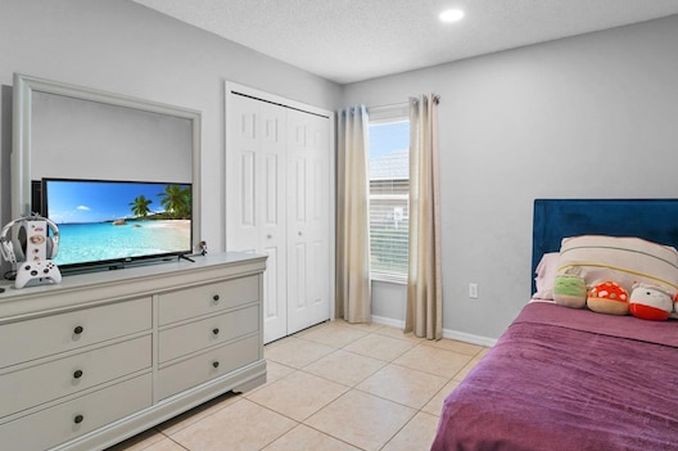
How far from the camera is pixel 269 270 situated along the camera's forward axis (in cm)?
357

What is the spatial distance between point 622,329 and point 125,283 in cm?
245

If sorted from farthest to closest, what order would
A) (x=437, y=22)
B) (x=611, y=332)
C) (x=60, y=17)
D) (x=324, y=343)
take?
(x=324, y=343), (x=437, y=22), (x=60, y=17), (x=611, y=332)

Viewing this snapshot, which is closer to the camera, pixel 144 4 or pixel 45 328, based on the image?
pixel 45 328

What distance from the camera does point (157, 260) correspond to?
2587mm

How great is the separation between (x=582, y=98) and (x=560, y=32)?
517 millimetres

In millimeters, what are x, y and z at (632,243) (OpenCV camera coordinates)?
(1820, 110, 2371)

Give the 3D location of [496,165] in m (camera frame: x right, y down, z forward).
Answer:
(1.35, -0.52, 3.31)

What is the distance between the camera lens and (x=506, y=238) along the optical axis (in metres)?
3.28

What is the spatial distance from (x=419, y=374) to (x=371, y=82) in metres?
2.81

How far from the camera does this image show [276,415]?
93.8 inches

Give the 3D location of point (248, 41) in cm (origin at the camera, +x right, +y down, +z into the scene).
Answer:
(-72, -147, 315)

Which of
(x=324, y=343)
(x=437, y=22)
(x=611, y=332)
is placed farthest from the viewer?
(x=324, y=343)

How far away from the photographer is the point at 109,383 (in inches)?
81.3

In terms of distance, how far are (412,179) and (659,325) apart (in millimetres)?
2237

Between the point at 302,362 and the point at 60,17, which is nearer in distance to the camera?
the point at 60,17

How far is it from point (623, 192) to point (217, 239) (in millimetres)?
3039

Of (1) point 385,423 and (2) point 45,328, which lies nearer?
(2) point 45,328

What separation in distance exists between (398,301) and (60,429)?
2804 mm

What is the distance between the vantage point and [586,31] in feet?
9.24

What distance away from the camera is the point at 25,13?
213 cm

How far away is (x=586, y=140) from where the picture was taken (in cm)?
290

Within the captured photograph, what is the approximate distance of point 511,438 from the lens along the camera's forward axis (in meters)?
1.11
